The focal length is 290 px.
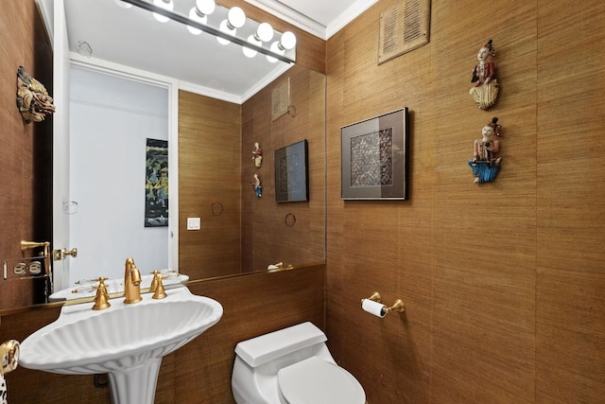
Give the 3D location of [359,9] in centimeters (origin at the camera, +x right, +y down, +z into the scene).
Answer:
(33, -110, 165)

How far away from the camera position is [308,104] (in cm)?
191

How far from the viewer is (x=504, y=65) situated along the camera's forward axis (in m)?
1.07

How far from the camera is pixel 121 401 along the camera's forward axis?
1.03 m

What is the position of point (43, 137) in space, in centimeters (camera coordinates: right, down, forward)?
(-101, -25, 112)

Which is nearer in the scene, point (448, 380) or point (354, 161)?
point (448, 380)

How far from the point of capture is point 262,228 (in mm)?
1751

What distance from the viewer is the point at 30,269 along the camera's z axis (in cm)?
107

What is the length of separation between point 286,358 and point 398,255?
0.80m

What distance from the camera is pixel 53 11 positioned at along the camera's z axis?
1.14 meters

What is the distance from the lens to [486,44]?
3.59 feet

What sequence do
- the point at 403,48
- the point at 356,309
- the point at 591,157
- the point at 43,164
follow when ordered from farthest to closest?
the point at 356,309, the point at 403,48, the point at 43,164, the point at 591,157

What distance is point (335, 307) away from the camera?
183 cm

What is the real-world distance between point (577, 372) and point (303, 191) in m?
1.46

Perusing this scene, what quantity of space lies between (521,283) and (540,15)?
93 centimetres

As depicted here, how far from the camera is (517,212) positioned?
1.03 metres

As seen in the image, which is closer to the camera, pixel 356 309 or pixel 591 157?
pixel 591 157

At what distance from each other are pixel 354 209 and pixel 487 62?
3.00 ft

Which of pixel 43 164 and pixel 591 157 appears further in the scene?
pixel 43 164

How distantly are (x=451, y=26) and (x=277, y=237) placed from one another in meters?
1.37

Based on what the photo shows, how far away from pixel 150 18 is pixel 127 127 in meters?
0.57

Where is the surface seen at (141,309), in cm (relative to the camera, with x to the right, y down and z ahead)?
(-66, 44, 118)

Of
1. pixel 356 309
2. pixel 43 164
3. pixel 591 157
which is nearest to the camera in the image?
pixel 591 157
